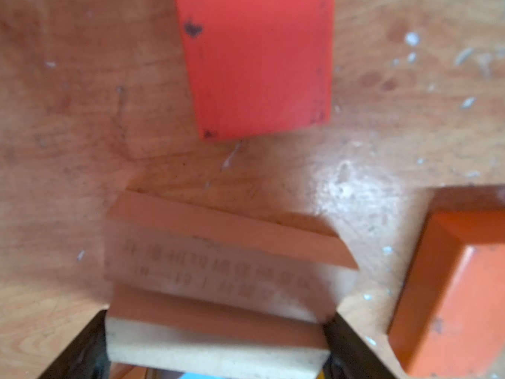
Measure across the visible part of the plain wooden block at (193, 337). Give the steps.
Real span ≈ 6.9 cm
Opposite edges: (105, 320), (323, 364)
Apparent span = √((323 - 105)² + (364 - 320)²) = 222 px
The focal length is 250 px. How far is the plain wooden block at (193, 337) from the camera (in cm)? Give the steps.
Distance from the camera = focal length · real span / apparent span = 250 · 6.9 / 222 = 7.8 cm
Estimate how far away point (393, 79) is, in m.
0.065
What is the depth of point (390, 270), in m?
0.090
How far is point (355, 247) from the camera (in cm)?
8.6
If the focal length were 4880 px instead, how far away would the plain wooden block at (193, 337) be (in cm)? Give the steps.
Distance from the camera = focal length · real span / apparent span = 4880 · 6.9 / 222 = 151.7 cm
